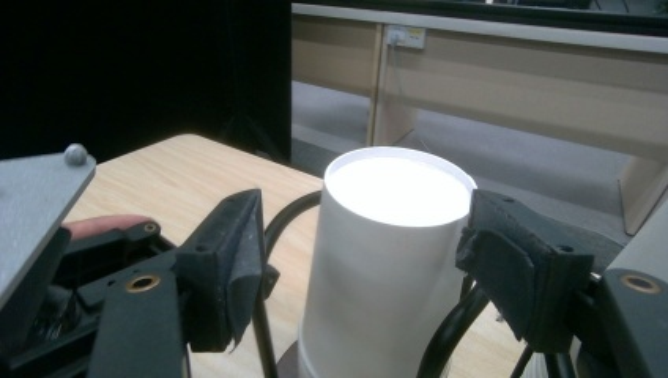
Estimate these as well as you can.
Q: Guess how far pixel (141,115) is from the lens. (in meters) A rough figure will do.
A: Close to 1.2 m.
Q: Estimate depth: pixel (382,59). (in meters) A rough figure will do.
A: It's 1.6 m away.
Q: how far away is pixel (52,100) from the camera in this shot
(in meters) A rough figure will do.
A: It's 1.0 m away.
Q: How far is it from pixel (304,331) over to pixel (52,100)? (in meters) A rough figure will do.
A: The distance is about 1.2 m.
